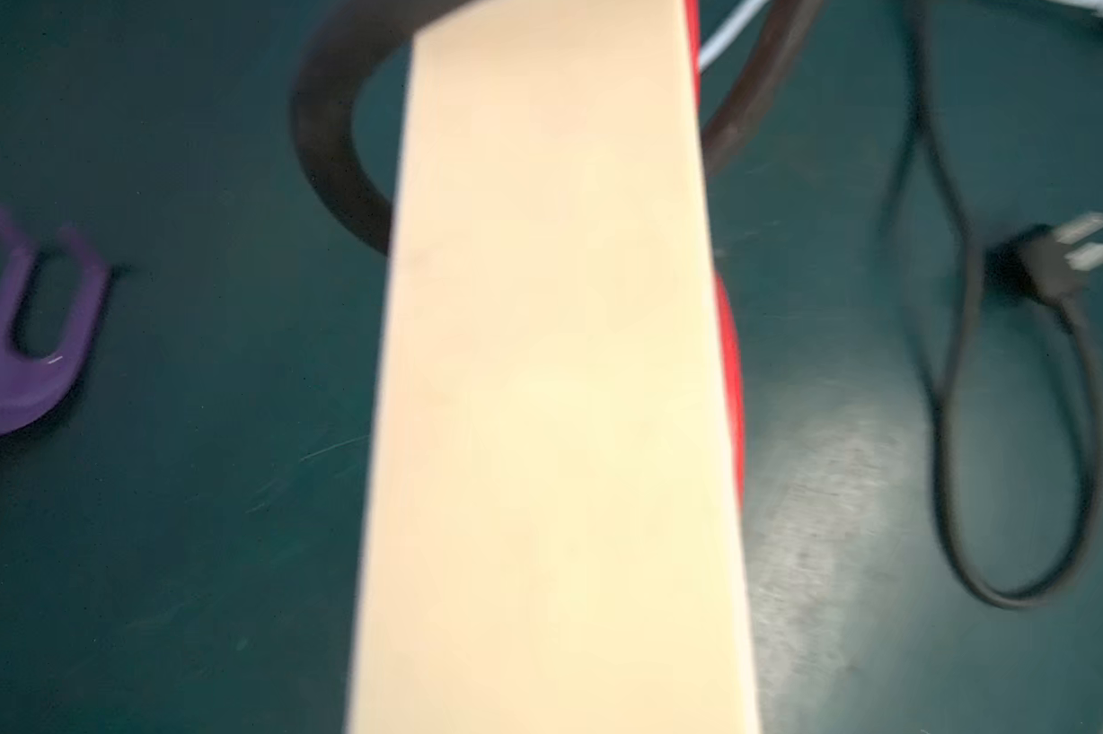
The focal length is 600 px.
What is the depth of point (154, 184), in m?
0.268
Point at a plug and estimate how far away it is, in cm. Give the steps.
Location: (1045, 262)
Edge pixels: (1043, 225), (1079, 291)
Size in pixels = sqrt((1079 - 1043)^2 + (291 - 225)^2) = 75 px
Physical size: about 3.5 cm
Depth = focal length * physical size / size in pixels = 600 * 3.5 / 75 = 28.0 cm
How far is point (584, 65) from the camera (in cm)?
6.3
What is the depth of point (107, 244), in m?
0.263
